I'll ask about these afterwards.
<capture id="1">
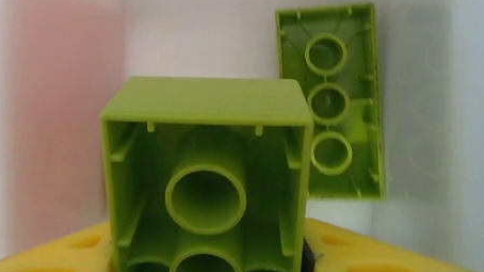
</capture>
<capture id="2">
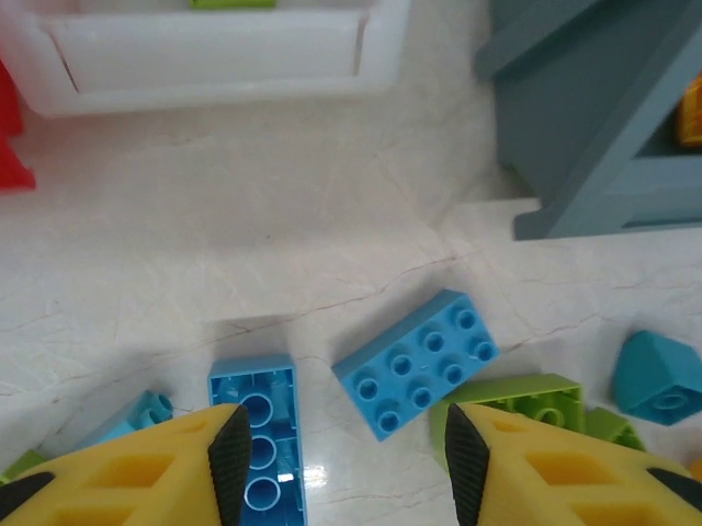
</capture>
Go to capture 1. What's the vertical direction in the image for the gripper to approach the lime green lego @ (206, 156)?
Up

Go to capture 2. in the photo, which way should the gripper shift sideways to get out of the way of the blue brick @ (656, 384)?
Left

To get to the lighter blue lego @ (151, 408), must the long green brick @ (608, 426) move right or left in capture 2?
Left

